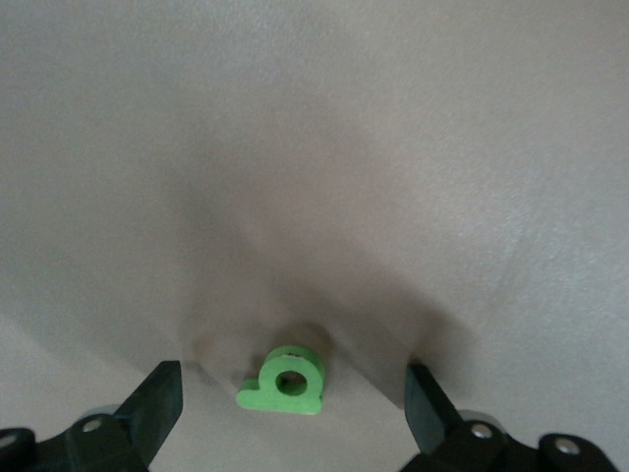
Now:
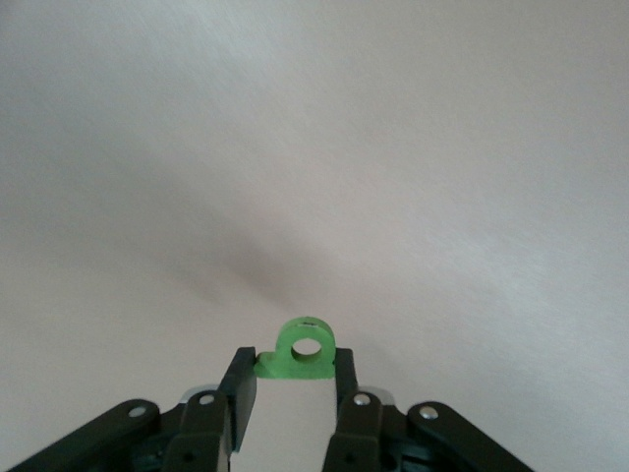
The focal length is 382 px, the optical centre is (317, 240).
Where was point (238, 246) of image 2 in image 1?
[243, 41]
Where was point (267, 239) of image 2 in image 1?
[297, 26]
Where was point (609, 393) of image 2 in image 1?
out of view
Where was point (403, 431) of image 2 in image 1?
on the gripper
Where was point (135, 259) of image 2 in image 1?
[68, 70]
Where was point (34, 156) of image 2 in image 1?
out of view
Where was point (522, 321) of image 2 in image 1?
out of view
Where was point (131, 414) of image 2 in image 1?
on the gripper
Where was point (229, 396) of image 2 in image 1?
on the gripper
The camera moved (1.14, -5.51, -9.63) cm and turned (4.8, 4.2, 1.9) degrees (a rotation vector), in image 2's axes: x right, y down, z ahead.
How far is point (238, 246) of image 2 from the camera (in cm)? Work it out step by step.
In image 1: (243, 41)
Lens distortion: small
Corrected for the turn = (243, 41) rotated by (-4.8, -4.2, -1.9) degrees = (211, 80)
Parallax in y = 80 − 246 = -166 px
Pixels from centre = 80 − 240 = -160 px
Depth = (focal length × move down − pixels from centre × move ahead) / parallax = (382 × (-5.51) − (-160) × (-9.63)) / (-166) = (-2104.82 − 1540.8) / (-166) = -3645.62 / (-166) = 22.0 cm
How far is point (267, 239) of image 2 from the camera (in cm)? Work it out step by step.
In image 1: (297, 26)
Lens distortion: small
Corrected for the turn = (297, 26) rotated by (-4.8, -4.2, -1.9) degrees = (264, 66)
Parallax in y = 66 − 239 = -173 px
Pixels from centre = 66 − 240 = -174 px
Depth = (focal length × move down − pixels from centre × move ahead) / parallax = (382 × (-5.51) − (-174) × (-9.63)) / (-173) = (-2104.82 − 1675.62) / (-173) = -3780.44 / (-173) = 21.9 cm
